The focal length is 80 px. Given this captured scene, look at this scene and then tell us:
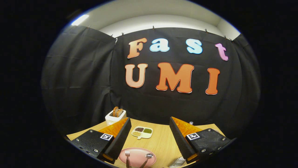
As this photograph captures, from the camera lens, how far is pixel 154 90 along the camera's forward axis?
77.8cm

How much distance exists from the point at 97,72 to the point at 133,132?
0.885 meters

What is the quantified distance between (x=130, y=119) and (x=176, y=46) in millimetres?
1027

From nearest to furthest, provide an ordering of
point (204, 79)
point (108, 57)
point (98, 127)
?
point (98, 127)
point (204, 79)
point (108, 57)

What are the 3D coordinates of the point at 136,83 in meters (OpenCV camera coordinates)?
(-0.171, -0.050, 0.853)

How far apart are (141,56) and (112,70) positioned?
0.488 meters

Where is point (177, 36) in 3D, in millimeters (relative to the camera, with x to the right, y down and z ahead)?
(300, -667, 661)

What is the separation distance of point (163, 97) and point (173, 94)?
0.343 feet

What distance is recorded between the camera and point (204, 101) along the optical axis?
60.0 cm

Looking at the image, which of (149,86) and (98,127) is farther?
(149,86)

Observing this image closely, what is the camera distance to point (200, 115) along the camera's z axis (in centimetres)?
61.4

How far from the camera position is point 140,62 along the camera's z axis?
2.702ft

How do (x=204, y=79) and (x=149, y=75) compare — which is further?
(x=149, y=75)

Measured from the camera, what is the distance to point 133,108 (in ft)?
2.945

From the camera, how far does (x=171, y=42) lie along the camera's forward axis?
2.254 ft

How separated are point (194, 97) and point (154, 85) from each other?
0.415 meters

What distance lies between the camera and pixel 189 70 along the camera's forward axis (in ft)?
2.090

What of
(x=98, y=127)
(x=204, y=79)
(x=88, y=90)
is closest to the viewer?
(x=98, y=127)

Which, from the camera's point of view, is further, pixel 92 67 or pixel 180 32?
pixel 92 67

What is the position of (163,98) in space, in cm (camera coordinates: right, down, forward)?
(12.4, 13.1, 74.7)

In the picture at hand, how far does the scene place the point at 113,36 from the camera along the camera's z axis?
103.1 cm

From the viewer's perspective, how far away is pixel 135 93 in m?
0.864

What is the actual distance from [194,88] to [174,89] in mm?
205
